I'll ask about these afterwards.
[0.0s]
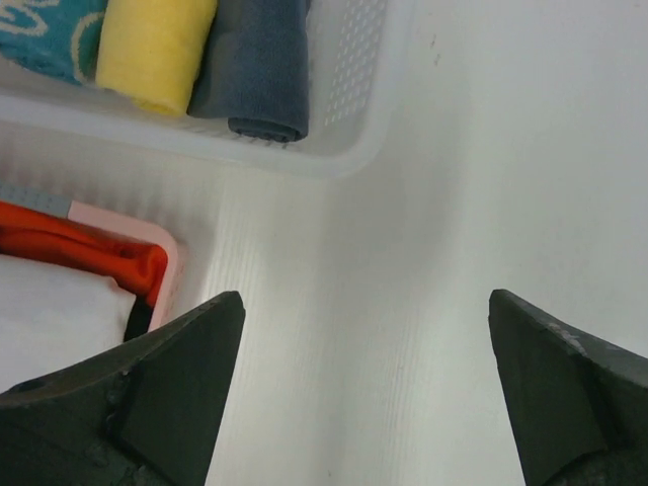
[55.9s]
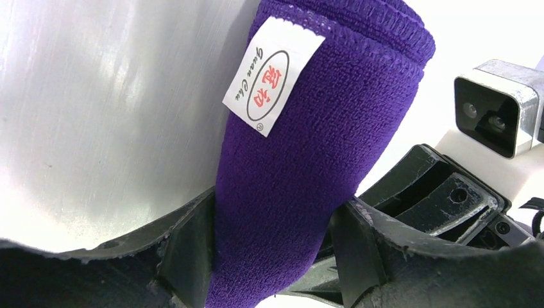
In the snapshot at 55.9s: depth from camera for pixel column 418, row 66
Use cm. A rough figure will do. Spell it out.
nine centimetres
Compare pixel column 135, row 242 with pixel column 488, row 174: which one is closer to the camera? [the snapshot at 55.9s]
pixel column 135, row 242
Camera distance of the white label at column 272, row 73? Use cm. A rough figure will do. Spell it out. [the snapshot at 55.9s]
nine centimetres
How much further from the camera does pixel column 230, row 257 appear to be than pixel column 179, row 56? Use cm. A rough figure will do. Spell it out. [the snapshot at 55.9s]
two centimetres
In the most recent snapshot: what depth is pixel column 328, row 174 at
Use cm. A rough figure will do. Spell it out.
ten centimetres
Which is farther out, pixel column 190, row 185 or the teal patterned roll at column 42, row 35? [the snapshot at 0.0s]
pixel column 190, row 185
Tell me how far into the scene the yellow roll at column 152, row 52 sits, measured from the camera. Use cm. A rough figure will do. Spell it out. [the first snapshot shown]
twenty-nine centimetres
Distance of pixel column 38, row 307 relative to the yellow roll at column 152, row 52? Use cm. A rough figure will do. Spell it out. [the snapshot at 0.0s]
seventeen centimetres
